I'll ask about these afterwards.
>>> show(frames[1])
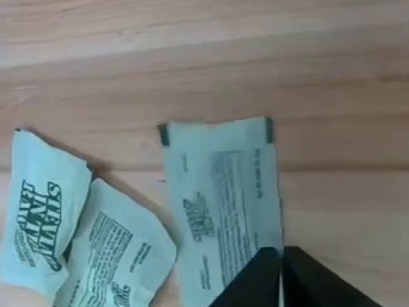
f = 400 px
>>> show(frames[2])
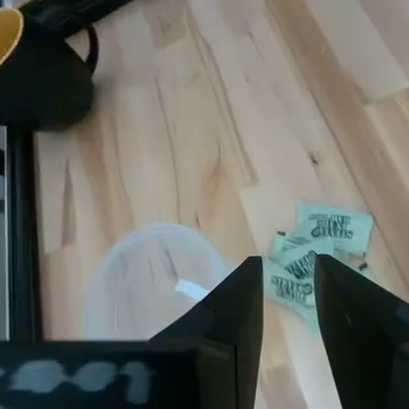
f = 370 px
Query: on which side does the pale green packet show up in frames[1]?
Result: left
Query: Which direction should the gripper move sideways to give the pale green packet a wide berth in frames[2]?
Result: left
